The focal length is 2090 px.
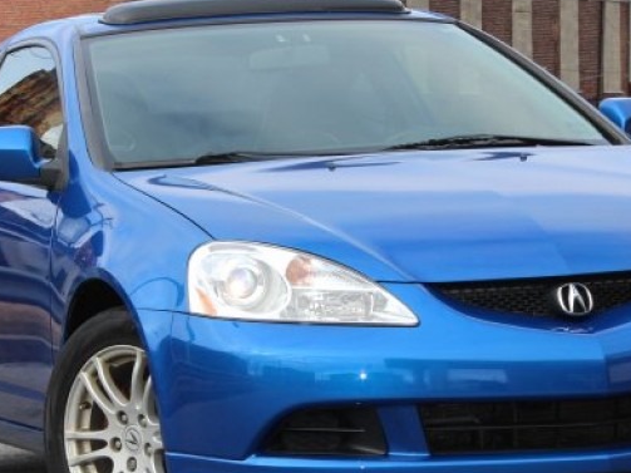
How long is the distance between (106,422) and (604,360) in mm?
1419

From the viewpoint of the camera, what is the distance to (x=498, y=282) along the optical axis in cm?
509

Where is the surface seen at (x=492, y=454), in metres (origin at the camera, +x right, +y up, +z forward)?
(0.43, -0.53, 5.09)

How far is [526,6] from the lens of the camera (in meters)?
55.6

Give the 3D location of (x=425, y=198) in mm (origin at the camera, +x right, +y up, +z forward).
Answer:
(288, 98, 5440)

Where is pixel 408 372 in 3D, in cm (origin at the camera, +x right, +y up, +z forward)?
(22, -32, 497)

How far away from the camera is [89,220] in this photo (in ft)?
19.0

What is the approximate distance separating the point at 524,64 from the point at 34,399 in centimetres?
205

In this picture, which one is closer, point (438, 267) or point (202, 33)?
point (438, 267)

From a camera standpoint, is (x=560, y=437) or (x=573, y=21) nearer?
(x=560, y=437)

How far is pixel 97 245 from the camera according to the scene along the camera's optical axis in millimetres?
5662

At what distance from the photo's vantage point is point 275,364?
502 cm

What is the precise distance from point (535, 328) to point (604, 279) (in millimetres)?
249

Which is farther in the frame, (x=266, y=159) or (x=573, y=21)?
(x=573, y=21)

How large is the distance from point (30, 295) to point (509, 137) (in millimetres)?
1523

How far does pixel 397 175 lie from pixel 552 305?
0.79 metres

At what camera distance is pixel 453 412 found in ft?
16.6

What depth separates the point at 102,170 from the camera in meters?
5.98

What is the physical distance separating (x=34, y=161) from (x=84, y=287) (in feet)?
1.95

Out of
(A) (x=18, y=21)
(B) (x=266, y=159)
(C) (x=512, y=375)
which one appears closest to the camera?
(C) (x=512, y=375)

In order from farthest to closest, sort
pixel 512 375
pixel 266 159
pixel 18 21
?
pixel 18 21 > pixel 266 159 > pixel 512 375

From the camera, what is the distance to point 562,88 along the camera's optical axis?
6995 mm

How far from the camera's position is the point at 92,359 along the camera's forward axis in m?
5.60
